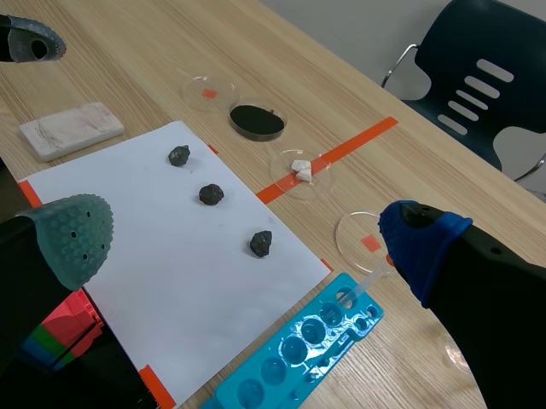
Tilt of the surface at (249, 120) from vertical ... 86°
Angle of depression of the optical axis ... 52°
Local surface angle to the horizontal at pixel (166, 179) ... 1°
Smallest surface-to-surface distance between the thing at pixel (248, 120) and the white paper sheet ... 5.5 centimetres
